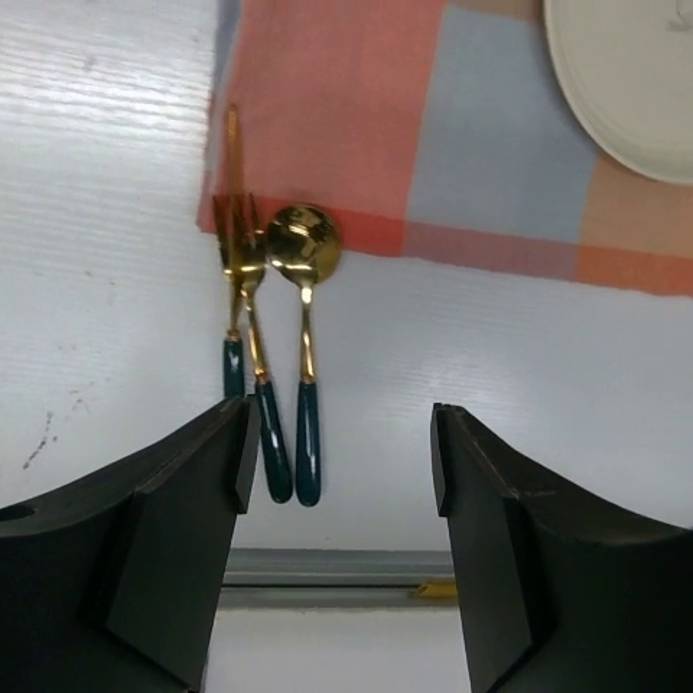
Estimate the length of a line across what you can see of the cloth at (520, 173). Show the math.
Physical span ≈ 12.6 cm
Edge pixels: (507, 272), (541, 26)
Span in the image = √((541 − 507)² + (272 − 26)²) = 248 px
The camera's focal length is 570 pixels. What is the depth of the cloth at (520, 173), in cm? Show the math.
Distance from the camera = focal length × physical span / span in the image = 570 × 12.6 / 248 = 29.0 cm
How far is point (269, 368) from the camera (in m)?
0.329
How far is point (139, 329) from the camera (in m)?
0.306
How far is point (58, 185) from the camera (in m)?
0.273
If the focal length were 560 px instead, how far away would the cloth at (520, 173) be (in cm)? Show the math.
Distance from the camera = focal length × physical span / span in the image = 560 × 12.6 / 248 = 28.5 cm
